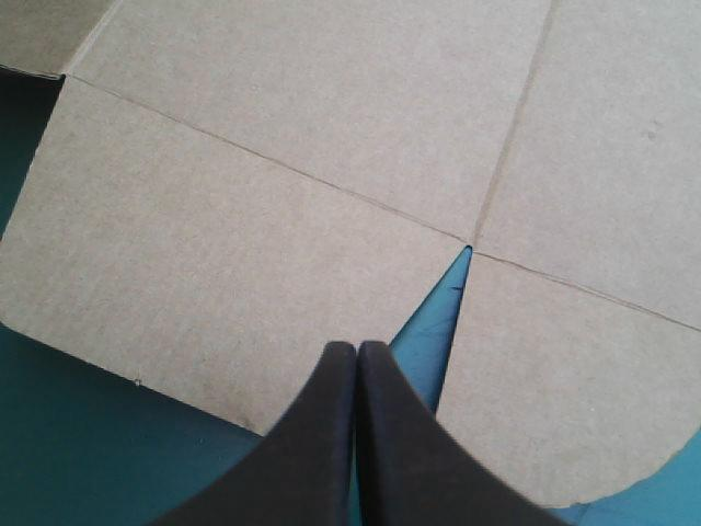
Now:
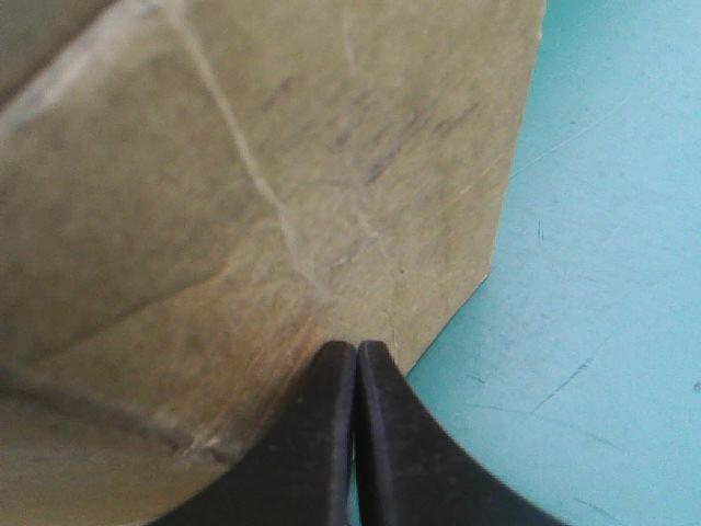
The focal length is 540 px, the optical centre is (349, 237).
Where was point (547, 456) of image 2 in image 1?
[519, 43]
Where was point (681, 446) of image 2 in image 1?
[603, 21]
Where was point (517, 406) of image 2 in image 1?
[491, 20]
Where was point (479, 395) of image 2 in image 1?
[463, 19]
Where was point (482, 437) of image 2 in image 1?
[472, 40]
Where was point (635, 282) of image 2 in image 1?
out of view
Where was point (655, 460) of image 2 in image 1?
[589, 31]
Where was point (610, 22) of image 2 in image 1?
out of view
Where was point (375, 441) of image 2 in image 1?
on the gripper
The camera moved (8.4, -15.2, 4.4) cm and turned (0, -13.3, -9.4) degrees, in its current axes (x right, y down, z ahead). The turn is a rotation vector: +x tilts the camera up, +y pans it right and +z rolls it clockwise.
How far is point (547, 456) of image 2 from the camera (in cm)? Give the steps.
In image 1: (519, 43)
Lens distortion: small
With the camera's turn undone = (519, 43) rotated by (0, 13.3, 9.4) degrees = (705, 65)
Parallax in y = 65 - 456 = -391 px
Pixels from centre = 65 - 237 = -172 px
Depth = (focal length * move down - pixels from centre * move ahead) / parallax = (540 * (-15.2) - (-172) * 4.4) / (-391) = (-8208 - (-756.8)) / (-391) = -7451.2 / (-391) = 19.1 cm
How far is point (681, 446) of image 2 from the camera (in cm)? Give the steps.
In image 1: (603, 21)
Lens distortion: small
With the camera's turn undone = (603, 21) rotated by (0, 13.3, 9.4) degrees = (818, 48)
Parallax in y = 48 - 446 = -398 px
Pixels from centre = 48 - 237 = -189 px
Depth = (focal length * move down - pixels from centre * move ahead) / parallax = (540 * (-15.2) - (-189) * 4.4) / (-398) = (-8208 - (-831.6)) / (-398) = -7376.4 / (-398) = 18.5 cm
